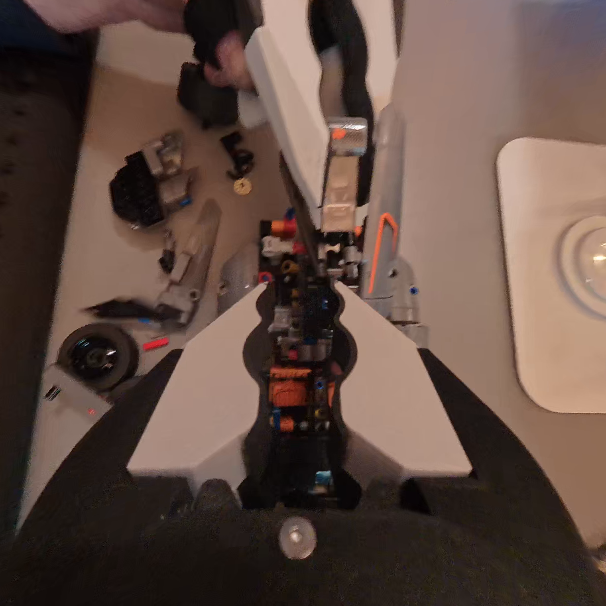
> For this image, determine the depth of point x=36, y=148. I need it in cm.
I'd estimate 21.5 cm.
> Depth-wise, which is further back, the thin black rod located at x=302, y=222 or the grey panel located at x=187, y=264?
The grey panel is more distant.
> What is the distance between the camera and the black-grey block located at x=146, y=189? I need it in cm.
Somewhere near 22.2 cm.
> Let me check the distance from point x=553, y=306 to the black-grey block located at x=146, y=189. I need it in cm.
Looks like 31.3 cm.
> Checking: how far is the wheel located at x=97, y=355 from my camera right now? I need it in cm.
19.9 cm.
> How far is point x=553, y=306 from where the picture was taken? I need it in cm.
Maybe 25.0 cm.
